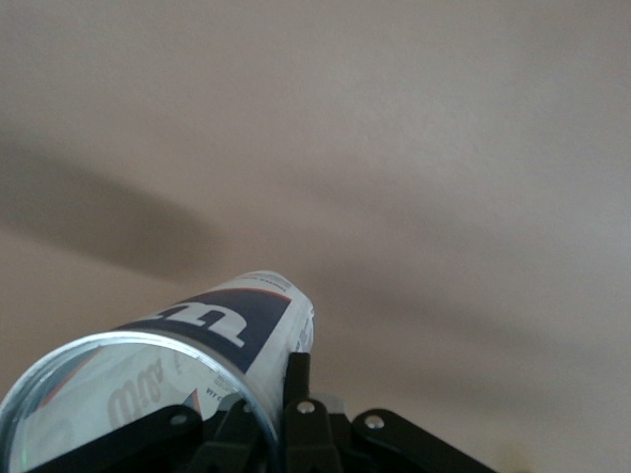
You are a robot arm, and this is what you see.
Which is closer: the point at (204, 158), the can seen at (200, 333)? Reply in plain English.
The can seen at (200, 333) is the nearer one.
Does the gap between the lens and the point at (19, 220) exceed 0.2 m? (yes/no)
Yes.
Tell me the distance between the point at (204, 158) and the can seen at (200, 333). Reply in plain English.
Looks like 0.30 m.
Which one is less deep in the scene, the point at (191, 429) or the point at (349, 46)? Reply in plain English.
That's the point at (191, 429).
